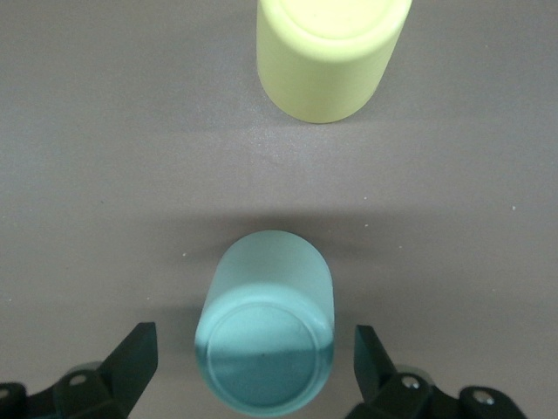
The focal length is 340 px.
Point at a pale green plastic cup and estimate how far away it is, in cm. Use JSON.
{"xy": [264, 333], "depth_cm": 12.9}
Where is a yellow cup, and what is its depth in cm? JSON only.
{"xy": [324, 50], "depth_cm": 12.2}
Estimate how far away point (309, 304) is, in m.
0.13
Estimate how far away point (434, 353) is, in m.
0.21
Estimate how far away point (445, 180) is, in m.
0.20
